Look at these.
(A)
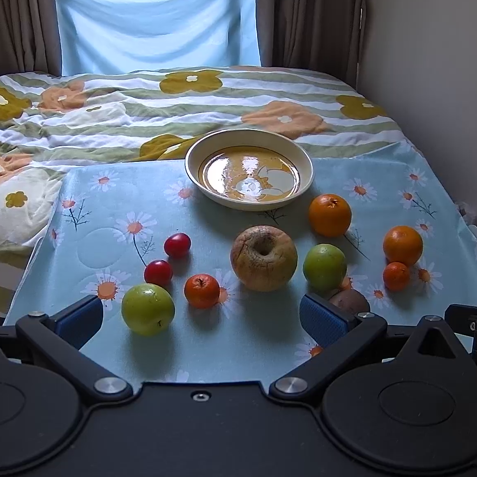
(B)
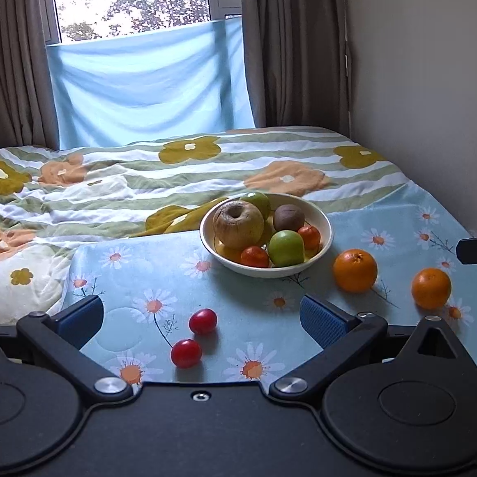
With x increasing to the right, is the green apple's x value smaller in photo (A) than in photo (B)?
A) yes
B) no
A
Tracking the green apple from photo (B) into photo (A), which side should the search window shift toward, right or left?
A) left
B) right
A
